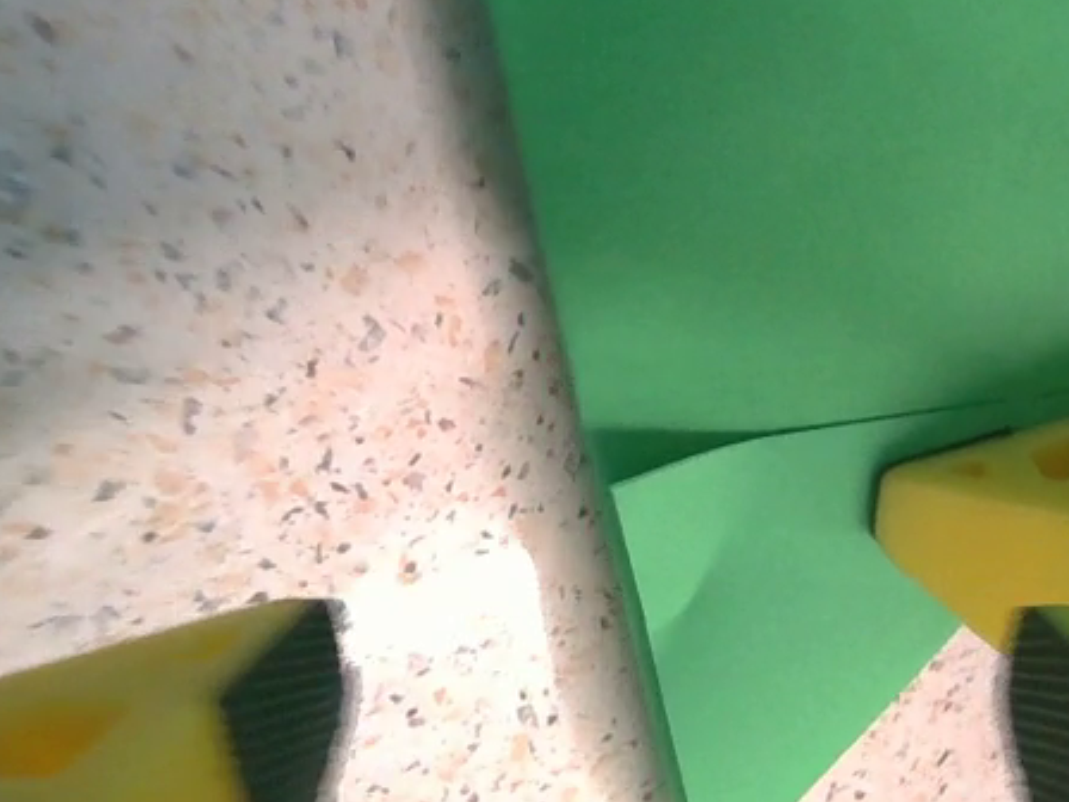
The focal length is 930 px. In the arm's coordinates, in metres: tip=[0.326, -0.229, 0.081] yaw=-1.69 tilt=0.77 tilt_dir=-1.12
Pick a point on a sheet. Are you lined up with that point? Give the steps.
Sheet: at (853, 99)
Where the gripper would land, going straight down: (400, 497)
Error right in the image ~ 0.046 m
Error up in the image ~ 0.061 m
Image right, in the arm's axes = (cos(yaw), sin(yaw)) = (cos(-1.69), sin(-1.69)) = (-0.119, -0.993)
Image up, in the arm's axes = (-sin(yaw), cos(yaw)) = (0.993, -0.119)
Move = error right * image right + error up * image up = 0.046 * (-0.119, -0.993) + 0.061 * (0.993, -0.119) = (0.055, -0.053) m
New position = tip + move = (0.326, -0.229) + (0.055, -0.053) = (0.381, -0.282) m
Length of the move = sqrt(0.055**2 + (-0.053)**2) = 0.076 m
Lined up (within 0.02 m)? 0.076 >= 0.02, so no
